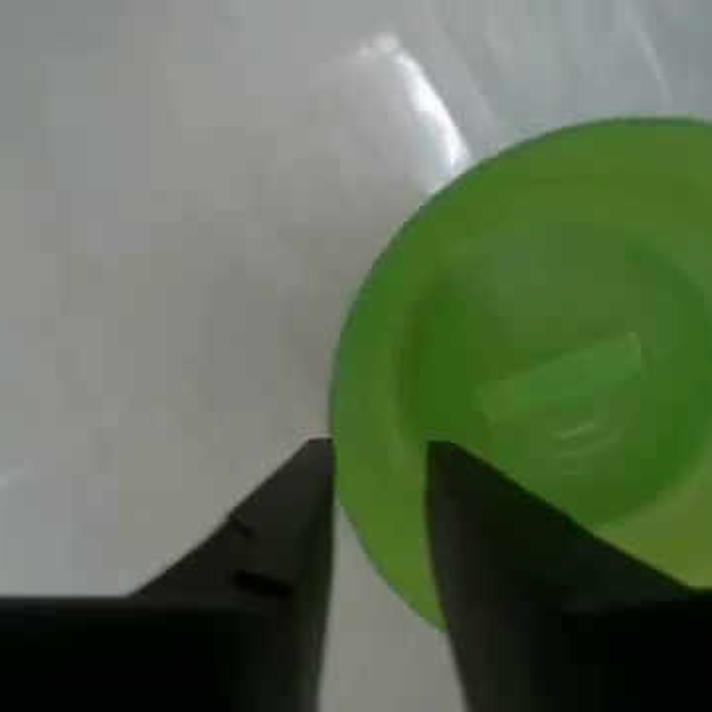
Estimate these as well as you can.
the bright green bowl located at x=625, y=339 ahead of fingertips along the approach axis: 6.6 cm.
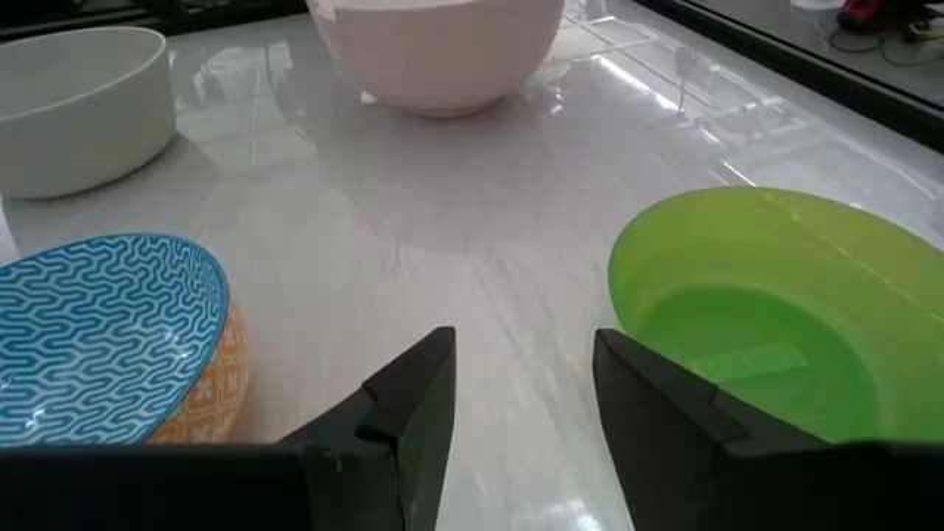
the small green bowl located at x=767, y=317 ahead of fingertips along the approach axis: 9.4 cm.
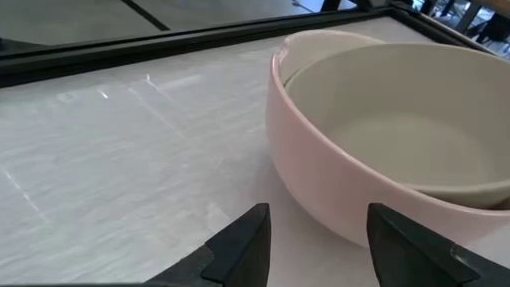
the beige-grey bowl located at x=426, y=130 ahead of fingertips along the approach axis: 15.1 cm.
